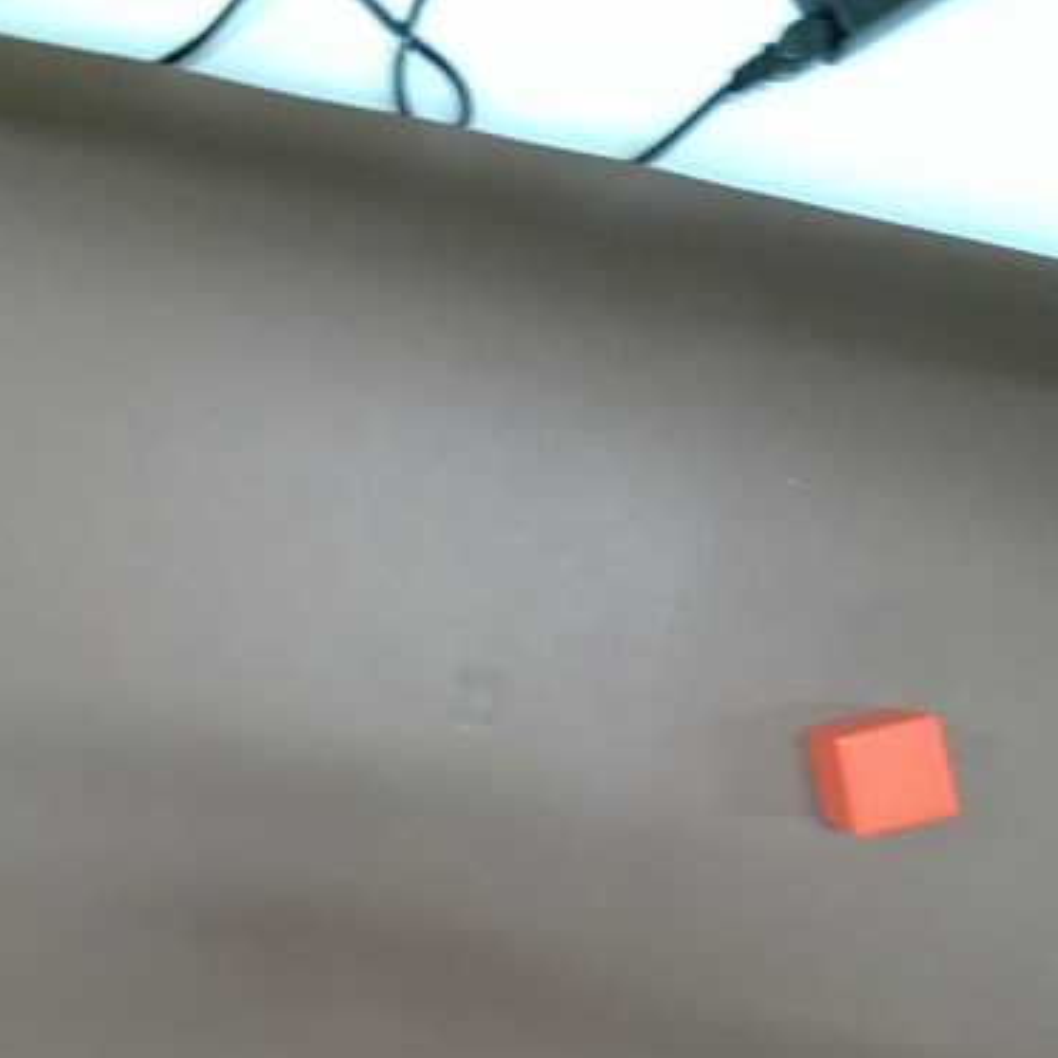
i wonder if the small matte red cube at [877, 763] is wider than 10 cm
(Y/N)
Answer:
N.
